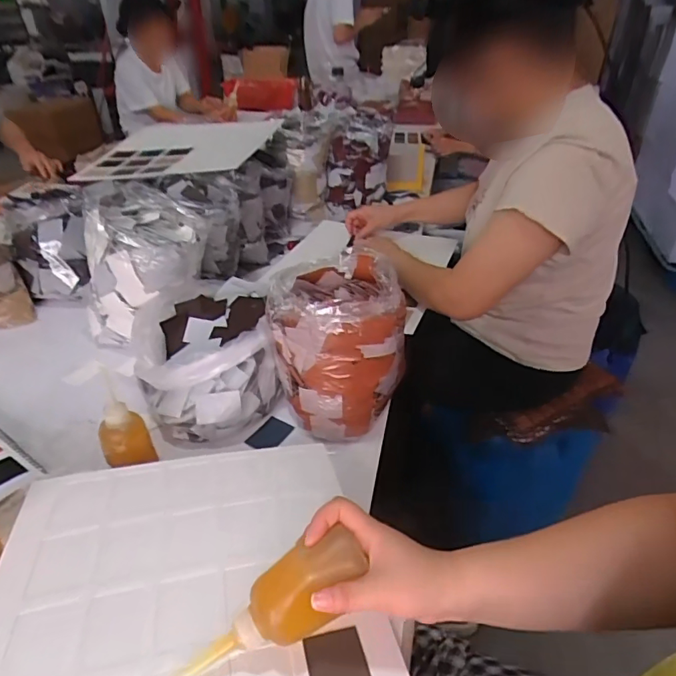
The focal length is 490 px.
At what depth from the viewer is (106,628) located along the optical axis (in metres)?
0.428

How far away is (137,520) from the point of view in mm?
527

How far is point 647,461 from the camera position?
1.862 metres

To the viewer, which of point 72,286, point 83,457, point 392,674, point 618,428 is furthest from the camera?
point 618,428

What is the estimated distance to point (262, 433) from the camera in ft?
2.539

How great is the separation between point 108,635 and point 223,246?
755 millimetres

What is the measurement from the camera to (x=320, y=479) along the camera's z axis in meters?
0.601

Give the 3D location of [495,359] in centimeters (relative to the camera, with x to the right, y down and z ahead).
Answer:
(32.4, 4.5, 101.4)

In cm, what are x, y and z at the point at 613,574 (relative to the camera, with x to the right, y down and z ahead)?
(21.1, 18.2, 37.8)

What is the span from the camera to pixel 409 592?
38.0 cm

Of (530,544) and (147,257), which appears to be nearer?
(530,544)

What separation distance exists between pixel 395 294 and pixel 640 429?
168.6cm

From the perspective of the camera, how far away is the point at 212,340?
776 mm

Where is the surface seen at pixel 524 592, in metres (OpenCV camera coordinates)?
(0.145, 0.198, 0.385)

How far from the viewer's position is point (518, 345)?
0.918 m

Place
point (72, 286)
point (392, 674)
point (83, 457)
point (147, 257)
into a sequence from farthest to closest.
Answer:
point (72, 286)
point (147, 257)
point (83, 457)
point (392, 674)

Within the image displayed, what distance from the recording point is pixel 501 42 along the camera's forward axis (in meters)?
0.797

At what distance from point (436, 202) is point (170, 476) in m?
0.885

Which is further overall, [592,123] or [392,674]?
[592,123]

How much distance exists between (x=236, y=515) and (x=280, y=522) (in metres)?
0.049

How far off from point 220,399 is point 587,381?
77.2cm

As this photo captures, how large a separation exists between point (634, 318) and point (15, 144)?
1.950m
